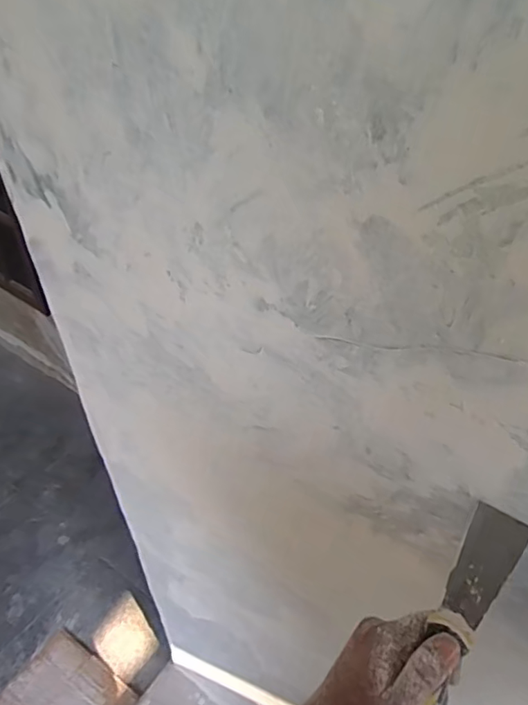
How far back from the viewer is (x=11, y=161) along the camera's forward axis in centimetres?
46.7

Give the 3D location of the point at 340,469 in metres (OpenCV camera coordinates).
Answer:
(0.064, 0.095, 0.417)

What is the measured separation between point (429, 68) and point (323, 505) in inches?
14.44

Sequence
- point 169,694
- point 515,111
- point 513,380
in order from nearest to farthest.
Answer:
point 515,111, point 513,380, point 169,694

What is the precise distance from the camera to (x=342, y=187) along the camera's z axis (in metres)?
0.27

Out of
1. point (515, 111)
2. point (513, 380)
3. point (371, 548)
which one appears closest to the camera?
point (515, 111)

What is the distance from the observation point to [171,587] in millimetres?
966

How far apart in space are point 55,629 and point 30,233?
4.268 ft

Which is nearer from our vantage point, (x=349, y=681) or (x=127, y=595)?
(x=349, y=681)

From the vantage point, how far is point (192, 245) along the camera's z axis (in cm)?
37.8

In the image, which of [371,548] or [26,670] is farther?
[26,670]

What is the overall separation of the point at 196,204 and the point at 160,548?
0.69 m

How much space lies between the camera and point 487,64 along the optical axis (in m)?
0.20

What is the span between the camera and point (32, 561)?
1.59 metres

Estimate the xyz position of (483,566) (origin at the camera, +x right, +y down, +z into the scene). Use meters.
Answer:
(0.148, 0.144, 0.332)

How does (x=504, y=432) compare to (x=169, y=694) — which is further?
(x=169, y=694)

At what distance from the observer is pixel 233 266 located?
360 mm

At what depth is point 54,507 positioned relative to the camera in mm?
1810

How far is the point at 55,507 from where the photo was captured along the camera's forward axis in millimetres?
1811

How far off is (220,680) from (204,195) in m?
1.36

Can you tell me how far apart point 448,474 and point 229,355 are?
18.9cm

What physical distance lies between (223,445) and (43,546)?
1336mm

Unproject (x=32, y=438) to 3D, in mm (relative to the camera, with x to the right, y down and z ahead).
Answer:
(-780, 295, 1890)
